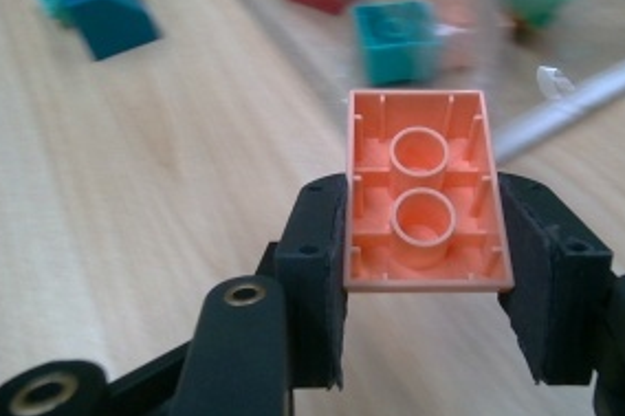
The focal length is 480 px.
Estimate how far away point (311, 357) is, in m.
0.071
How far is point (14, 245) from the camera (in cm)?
16.1
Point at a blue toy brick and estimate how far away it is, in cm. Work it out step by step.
Location: (395, 25)
Edge pixels: (358, 46), (437, 38)
Size in pixels = √((437 − 358)² + (46 − 38)²) = 79 px
Actual size ≈ 3.4 cm
Distance = focal length × actual size ÷ size in pixels = 480 × 3.4 ÷ 79 = 20.7 cm
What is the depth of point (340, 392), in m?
0.136
